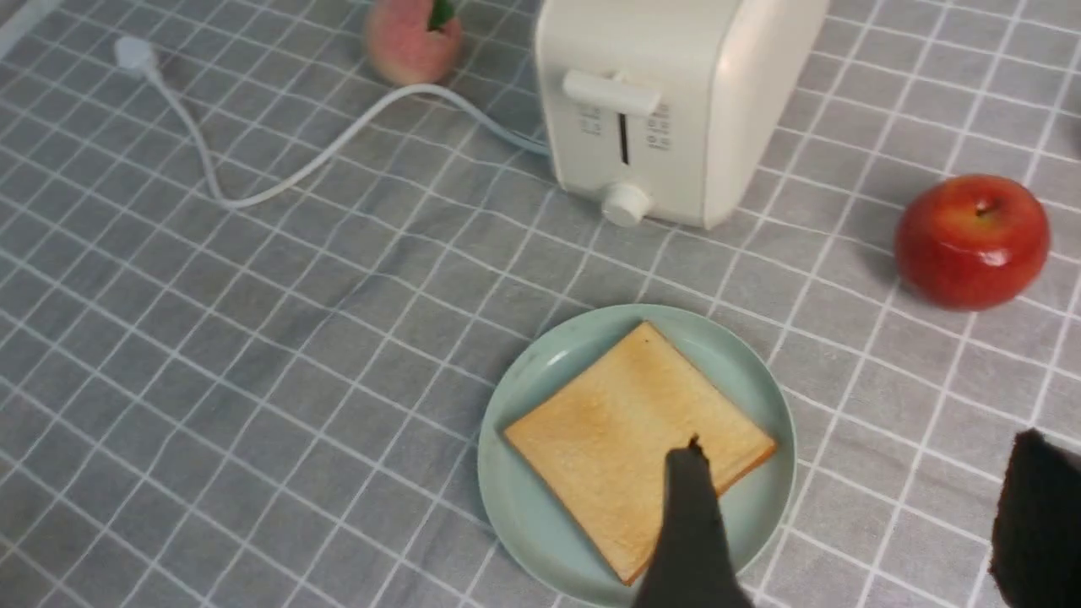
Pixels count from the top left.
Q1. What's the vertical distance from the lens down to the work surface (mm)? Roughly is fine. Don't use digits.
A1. Four hundred forty-eight millimetres.

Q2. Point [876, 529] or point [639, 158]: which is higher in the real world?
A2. Point [639, 158].

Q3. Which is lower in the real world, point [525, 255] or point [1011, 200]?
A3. Point [525, 255].

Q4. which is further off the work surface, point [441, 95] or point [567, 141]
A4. Point [567, 141].

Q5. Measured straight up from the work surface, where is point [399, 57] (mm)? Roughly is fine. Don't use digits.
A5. Forty-nine millimetres.

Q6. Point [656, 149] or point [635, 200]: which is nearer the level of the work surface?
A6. Point [635, 200].

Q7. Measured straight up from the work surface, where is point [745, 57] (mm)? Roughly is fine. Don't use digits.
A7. One hundred forty-nine millimetres.

